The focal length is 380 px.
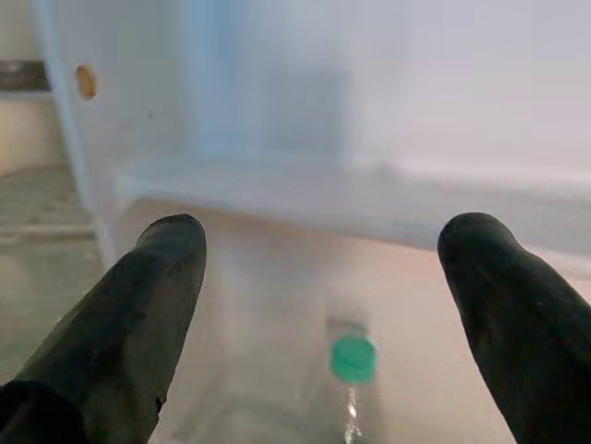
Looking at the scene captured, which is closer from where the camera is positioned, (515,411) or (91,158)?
(515,411)

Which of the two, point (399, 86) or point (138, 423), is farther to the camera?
point (399, 86)

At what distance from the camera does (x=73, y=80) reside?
0.15m

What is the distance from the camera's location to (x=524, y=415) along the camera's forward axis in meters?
0.07

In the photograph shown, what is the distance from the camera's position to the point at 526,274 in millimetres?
71

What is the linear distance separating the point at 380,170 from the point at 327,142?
0.03m

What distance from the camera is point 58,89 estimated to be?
14.9cm

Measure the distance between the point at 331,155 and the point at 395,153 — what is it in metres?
0.03

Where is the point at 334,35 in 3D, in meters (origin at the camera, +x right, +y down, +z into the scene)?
(0.018, -0.080, 0.164)

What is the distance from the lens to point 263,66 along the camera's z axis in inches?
7.16

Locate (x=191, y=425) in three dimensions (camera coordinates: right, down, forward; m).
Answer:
(-0.072, 0.147, 0.259)

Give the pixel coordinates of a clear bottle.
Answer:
(343,407)

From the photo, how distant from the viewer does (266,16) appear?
172 millimetres

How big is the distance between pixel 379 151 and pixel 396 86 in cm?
3.0

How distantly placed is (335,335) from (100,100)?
0.584ft

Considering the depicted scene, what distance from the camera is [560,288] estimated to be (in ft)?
0.22

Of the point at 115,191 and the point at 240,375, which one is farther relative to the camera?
the point at 240,375

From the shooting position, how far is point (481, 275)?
0.259 ft
